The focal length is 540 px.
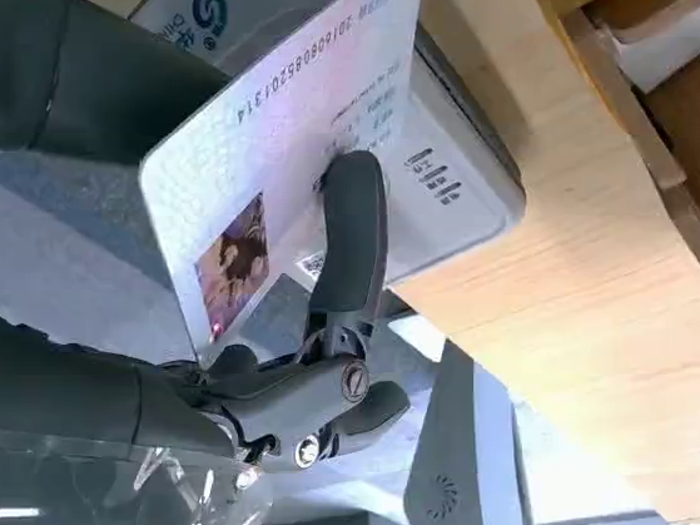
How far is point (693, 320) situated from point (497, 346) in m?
0.092

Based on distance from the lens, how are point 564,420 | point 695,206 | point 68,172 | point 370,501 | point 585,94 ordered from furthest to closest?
point 370,501 > point 68,172 > point 564,420 > point 585,94 > point 695,206

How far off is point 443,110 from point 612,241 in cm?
11.9

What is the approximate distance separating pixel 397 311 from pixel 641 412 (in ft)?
4.153

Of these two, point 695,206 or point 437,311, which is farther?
point 437,311

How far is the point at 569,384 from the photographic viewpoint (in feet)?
1.064

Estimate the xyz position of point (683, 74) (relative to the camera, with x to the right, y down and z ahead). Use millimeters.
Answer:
(72, -41, 121)

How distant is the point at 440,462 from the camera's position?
1312 millimetres

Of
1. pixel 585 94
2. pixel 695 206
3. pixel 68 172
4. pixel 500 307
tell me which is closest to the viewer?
pixel 695 206

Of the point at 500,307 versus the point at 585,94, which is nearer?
the point at 585,94

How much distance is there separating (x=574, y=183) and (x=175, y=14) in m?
0.150

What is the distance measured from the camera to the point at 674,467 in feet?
1.380

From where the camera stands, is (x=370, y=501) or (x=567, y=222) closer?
(x=567, y=222)

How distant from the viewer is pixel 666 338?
28.7cm

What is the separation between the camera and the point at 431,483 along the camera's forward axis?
1.292 metres

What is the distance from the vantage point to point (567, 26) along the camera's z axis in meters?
0.093

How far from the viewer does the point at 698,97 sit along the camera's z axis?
0.377 ft

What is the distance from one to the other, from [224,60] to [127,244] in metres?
1.361

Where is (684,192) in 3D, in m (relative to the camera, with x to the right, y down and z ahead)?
(0.059, -0.013, 0.100)

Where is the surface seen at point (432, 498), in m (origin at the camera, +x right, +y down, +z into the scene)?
(0.189, 0.545, 1.270)

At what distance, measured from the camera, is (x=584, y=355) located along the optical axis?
0.984 feet

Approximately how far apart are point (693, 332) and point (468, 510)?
3.422 feet

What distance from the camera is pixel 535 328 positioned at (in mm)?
281
